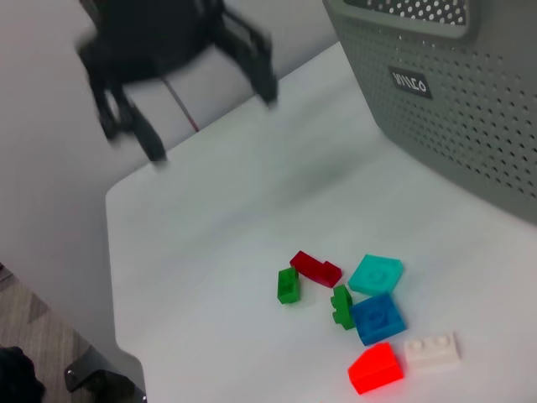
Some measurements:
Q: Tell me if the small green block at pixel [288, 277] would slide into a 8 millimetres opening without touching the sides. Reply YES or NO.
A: NO
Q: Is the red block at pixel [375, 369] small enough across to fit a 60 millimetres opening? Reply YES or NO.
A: YES
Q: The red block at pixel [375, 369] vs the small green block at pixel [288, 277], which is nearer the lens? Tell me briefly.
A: Looks like the red block.
